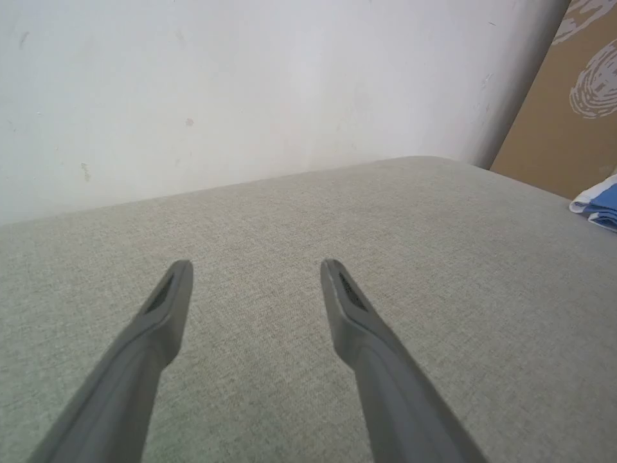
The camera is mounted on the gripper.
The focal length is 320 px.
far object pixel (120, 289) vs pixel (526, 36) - pixel (526, 36)
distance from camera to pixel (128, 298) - 15.8cm
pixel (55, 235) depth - 20.7cm
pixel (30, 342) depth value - 12.3cm
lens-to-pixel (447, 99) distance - 75.7cm
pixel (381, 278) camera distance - 20.9cm
